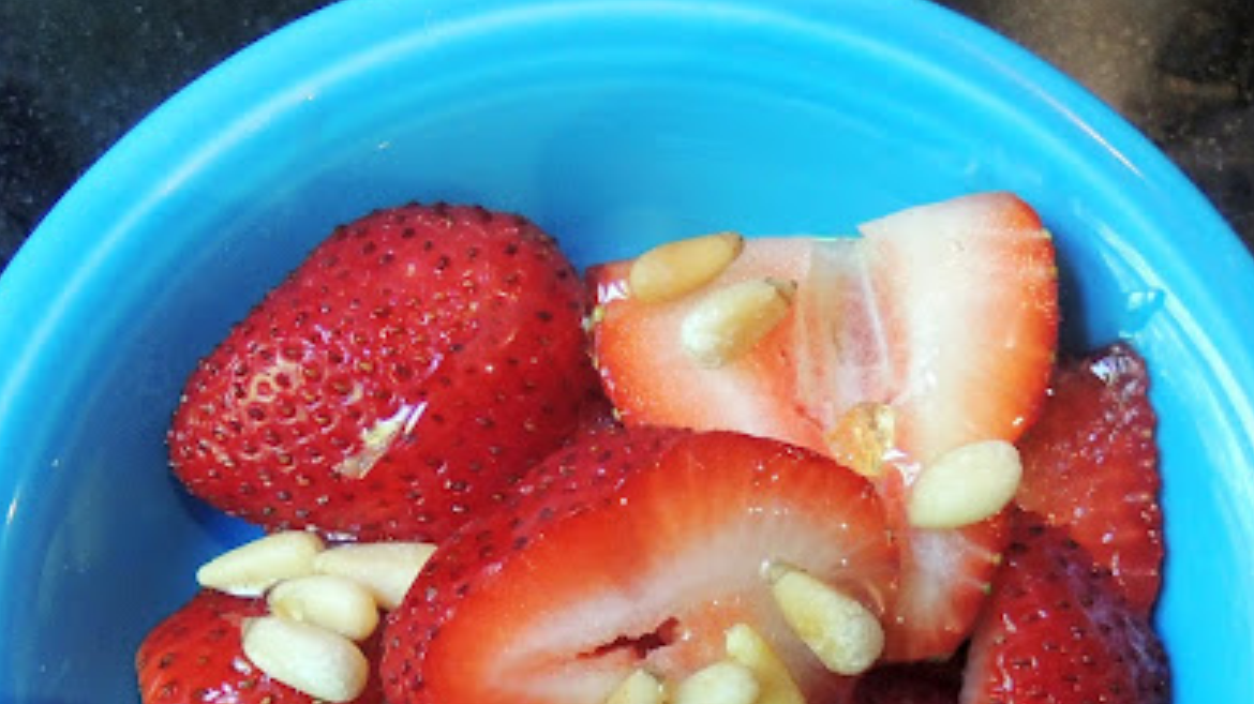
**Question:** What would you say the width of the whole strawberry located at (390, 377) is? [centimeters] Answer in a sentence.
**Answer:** The whole strawberry located at (390, 377) has a width of 2.5 cm.

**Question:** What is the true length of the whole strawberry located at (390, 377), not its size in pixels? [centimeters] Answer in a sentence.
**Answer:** The maximum extent of the whole strawberry located at (390, 377) is roughly 3.6 cm.

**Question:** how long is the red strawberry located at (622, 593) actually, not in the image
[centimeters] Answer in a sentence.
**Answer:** Lengthwise, the red strawberry located at (622, 593) comes in at around 4.0 cm.

